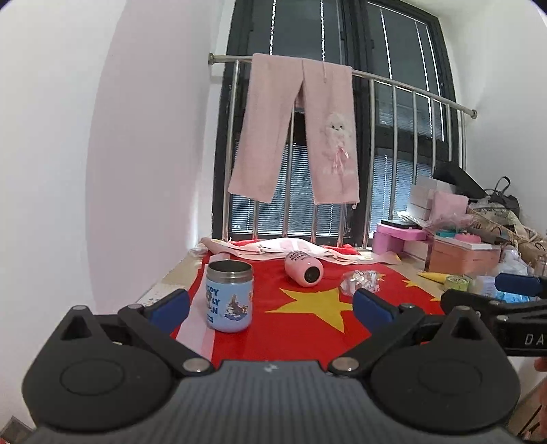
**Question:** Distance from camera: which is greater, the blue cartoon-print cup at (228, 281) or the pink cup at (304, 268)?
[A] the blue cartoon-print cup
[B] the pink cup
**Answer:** [B]

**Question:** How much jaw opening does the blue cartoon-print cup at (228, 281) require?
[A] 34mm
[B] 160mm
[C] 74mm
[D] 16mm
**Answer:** [C]

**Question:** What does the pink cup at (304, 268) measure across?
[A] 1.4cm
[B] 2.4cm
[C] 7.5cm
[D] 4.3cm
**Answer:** [C]

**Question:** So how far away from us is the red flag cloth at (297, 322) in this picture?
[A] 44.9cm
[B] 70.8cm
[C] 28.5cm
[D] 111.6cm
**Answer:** [A]

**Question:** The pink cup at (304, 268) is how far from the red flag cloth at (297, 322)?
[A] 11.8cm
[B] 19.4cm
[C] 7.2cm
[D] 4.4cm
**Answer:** [B]

